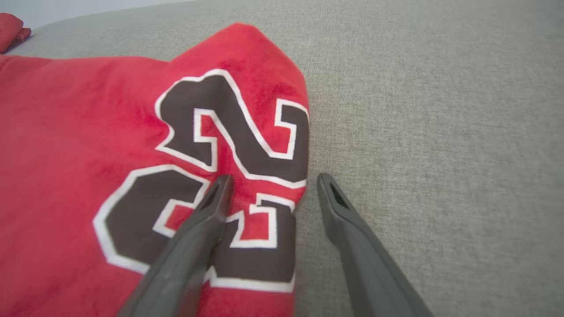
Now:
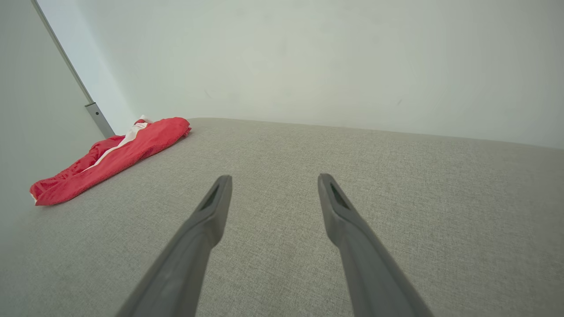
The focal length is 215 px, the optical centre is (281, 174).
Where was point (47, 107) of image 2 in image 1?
out of view
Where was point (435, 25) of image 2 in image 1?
out of view
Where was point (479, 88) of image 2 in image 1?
out of view
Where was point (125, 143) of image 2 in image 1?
out of view
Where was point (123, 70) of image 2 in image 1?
out of view
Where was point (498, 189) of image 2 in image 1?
[377, 18]
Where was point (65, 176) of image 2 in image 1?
out of view
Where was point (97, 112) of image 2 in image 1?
out of view
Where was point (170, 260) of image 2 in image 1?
on the gripper
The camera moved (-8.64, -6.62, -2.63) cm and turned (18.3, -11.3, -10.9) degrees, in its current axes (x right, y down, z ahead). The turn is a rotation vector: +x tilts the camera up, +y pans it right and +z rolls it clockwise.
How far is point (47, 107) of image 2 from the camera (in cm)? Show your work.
Same point in image 1: out of view, so can't triangulate
Depth ≈ 78.9 cm
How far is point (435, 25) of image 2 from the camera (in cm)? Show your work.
Same point in image 1: out of view, so can't triangulate
Depth ≈ 37.0 cm
